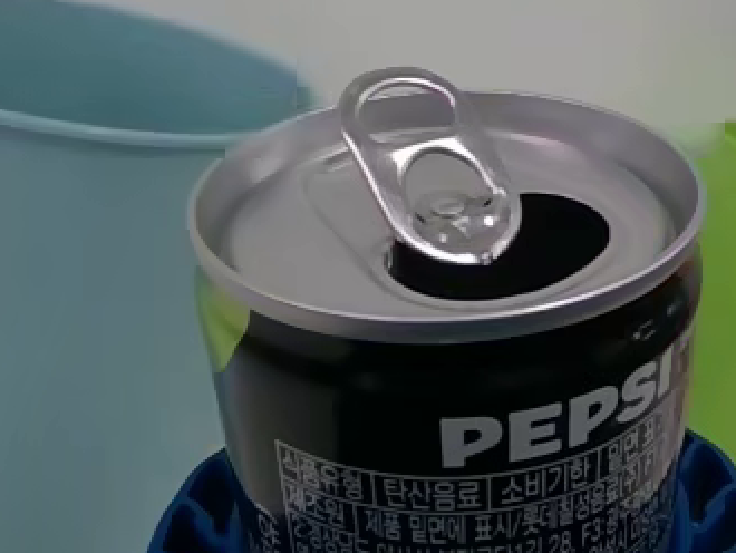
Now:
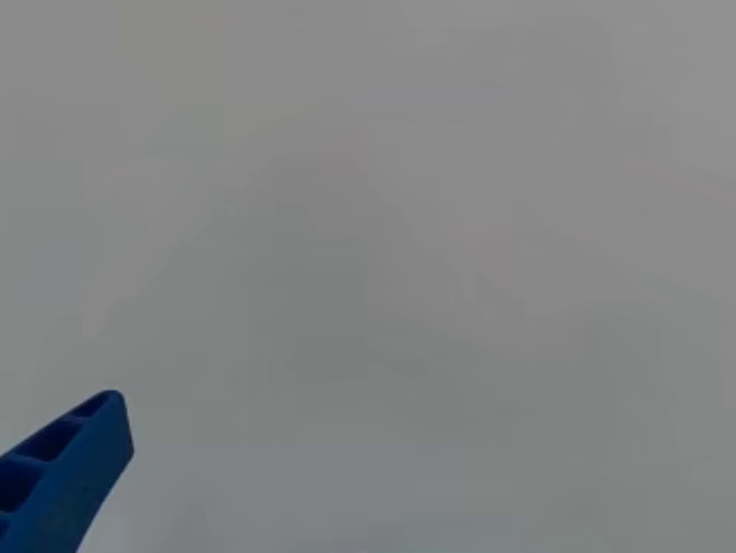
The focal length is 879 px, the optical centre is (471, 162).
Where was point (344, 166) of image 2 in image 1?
out of view
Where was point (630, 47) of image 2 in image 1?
out of view
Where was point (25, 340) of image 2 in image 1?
out of view
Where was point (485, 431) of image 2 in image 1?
out of view
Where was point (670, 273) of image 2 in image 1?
out of view
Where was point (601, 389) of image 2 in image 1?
out of view
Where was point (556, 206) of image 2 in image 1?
out of view
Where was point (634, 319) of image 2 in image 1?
out of view
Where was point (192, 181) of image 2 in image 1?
out of view
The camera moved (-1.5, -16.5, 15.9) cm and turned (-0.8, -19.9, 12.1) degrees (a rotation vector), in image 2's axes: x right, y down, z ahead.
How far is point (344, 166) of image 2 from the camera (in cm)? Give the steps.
Same point in image 1: out of view, so can't triangulate
Depth ≈ 25.3 cm
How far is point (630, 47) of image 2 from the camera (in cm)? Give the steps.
Same point in image 1: out of view, so can't triangulate
Depth ≈ 25.1 cm
